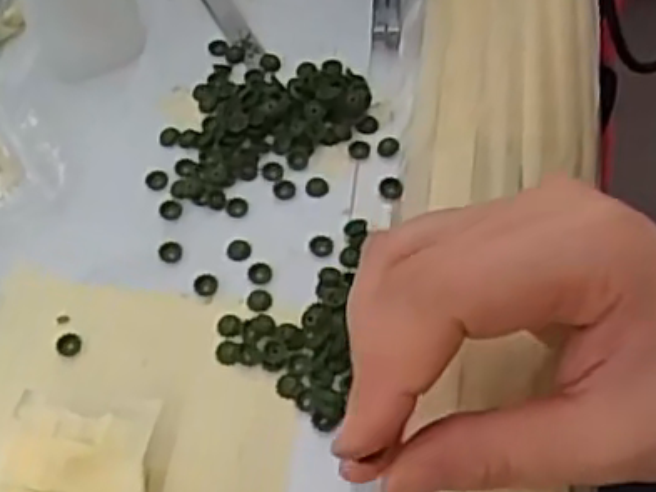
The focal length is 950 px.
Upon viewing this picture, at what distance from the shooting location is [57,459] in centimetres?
25.0

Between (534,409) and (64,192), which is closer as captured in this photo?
(534,409)

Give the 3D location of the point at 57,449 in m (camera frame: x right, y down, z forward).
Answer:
(-0.073, 0.055, 0.252)

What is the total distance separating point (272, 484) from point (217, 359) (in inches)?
1.77

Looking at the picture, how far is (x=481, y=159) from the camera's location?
0.345 meters

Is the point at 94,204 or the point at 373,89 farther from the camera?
the point at 373,89

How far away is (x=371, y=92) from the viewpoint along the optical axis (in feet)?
1.220

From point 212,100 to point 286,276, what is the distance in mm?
87

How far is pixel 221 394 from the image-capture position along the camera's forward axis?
29.8 centimetres

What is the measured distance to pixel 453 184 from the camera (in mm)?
341

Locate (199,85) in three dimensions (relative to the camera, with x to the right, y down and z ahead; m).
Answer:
(-0.051, -0.064, 0.375)

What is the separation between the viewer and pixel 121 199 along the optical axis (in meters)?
0.340

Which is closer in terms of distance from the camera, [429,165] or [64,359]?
[64,359]

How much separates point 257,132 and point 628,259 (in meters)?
0.164

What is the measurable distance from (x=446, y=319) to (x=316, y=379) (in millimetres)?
89

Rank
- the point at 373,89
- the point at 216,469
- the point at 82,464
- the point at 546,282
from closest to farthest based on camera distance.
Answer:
the point at 546,282
the point at 82,464
the point at 216,469
the point at 373,89

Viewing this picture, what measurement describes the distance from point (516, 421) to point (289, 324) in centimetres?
9.7

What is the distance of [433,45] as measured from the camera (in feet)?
1.251

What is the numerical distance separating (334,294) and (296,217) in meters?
0.036

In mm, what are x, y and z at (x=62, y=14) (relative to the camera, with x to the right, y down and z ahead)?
(-102, -89, 358)

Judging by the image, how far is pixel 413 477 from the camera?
0.745 feet

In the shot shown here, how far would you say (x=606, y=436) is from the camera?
0.755 ft

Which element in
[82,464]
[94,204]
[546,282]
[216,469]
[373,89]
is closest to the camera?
[546,282]
